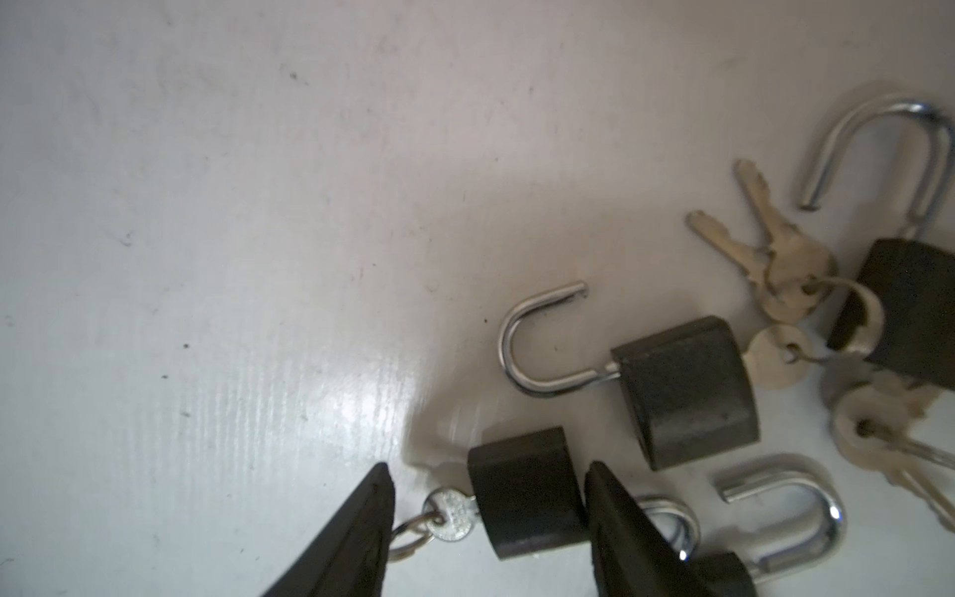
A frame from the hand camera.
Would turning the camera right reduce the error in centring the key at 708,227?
Yes
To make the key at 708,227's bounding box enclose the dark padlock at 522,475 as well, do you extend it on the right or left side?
Left
